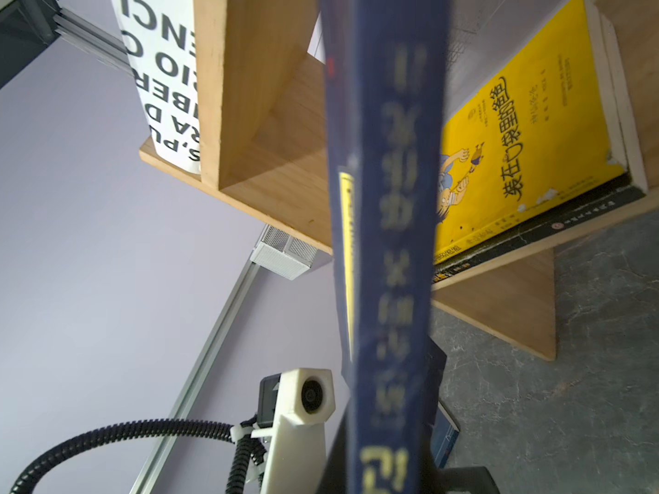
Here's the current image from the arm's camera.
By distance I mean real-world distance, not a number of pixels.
Distance (point x=92, y=27, point x=252, y=2): 82 centimetres
distance camera to point x=92, y=27: 75 centimetres
d(point x=457, y=374, point x=176, y=201): 66 centimetres
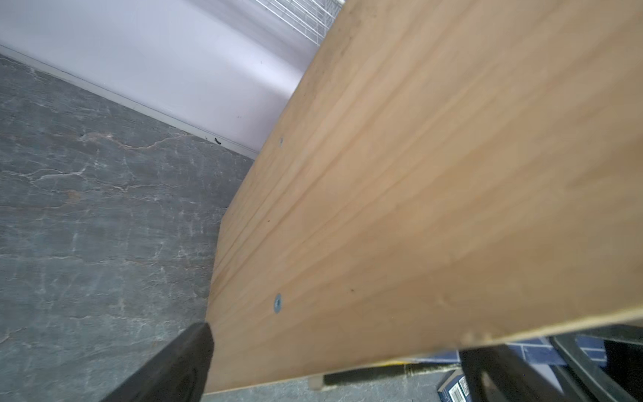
Distance (point x=395, y=26, point x=505, y=101): 7 centimetres
distance camera to point x=156, y=99: 42 centimetres
d(point x=156, y=99, point x=357, y=32): 40 centimetres
